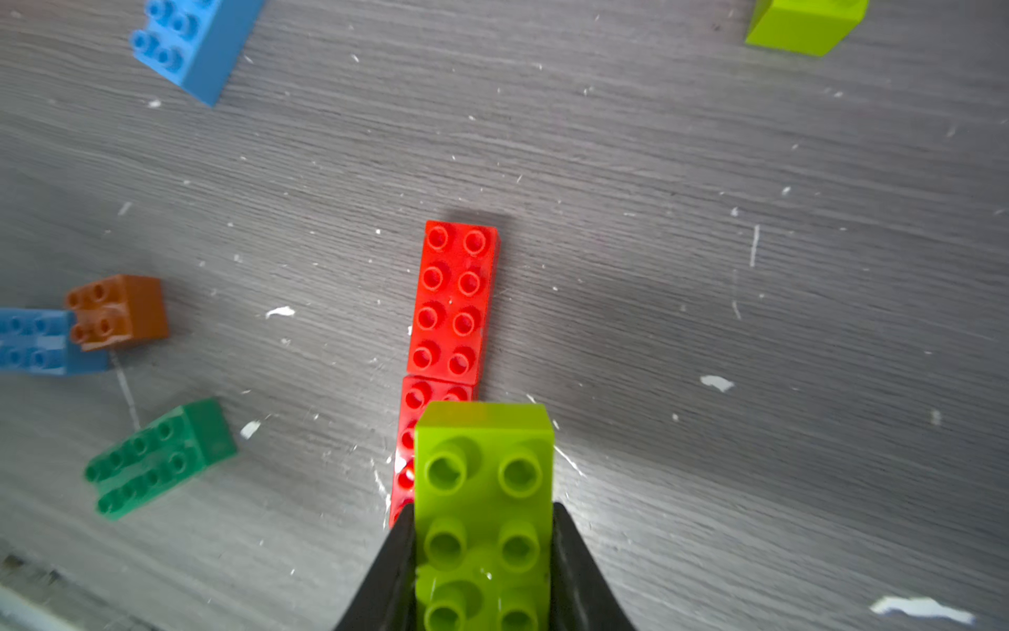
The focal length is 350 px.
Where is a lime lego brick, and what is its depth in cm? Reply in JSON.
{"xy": [485, 445], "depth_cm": 7.0}
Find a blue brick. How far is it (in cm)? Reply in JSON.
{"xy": [191, 42], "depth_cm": 17.3}
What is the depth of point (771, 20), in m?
0.139
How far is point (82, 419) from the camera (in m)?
0.206
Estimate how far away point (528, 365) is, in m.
0.165
